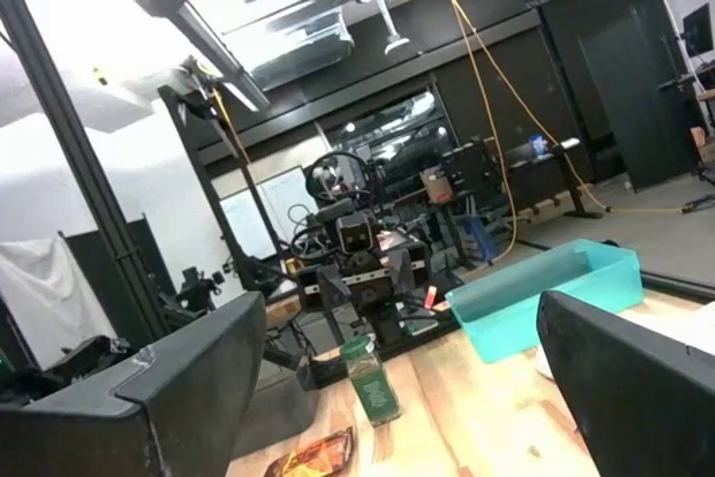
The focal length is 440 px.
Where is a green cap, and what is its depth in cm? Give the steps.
Position in the image: (360, 345)
Opposite edges: (343, 355), (371, 341)
Span in the image = sqrt((371 - 343)**2 + (355 - 341)**2) = 31 px
Real span ~ 4.1 cm
Depth = focal length * real span / span in the image = 440 * 4.1 / 31 = 58.2 cm
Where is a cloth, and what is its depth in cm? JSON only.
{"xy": [30, 267], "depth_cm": 255.7}
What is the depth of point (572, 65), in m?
4.583
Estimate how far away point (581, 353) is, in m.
0.088
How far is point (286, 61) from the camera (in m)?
4.322
